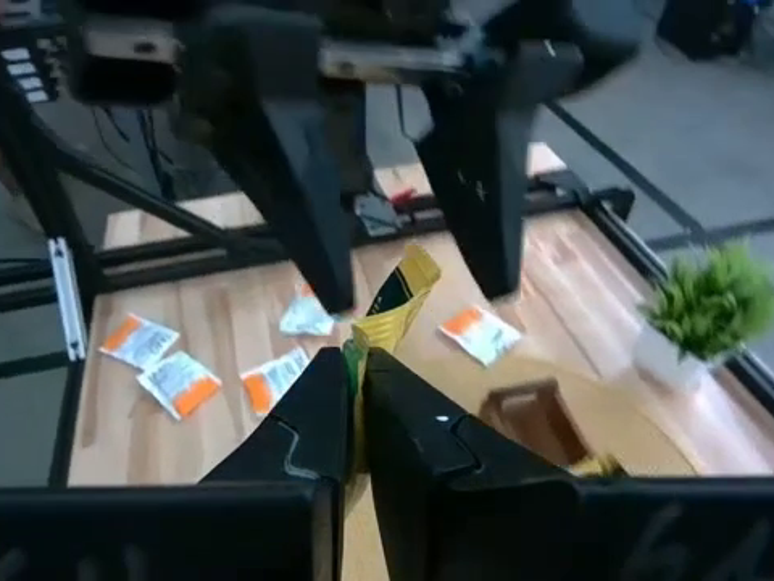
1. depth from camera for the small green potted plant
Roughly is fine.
0.48 metres, roughly.
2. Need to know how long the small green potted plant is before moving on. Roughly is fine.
I'd say 0.16 metres.
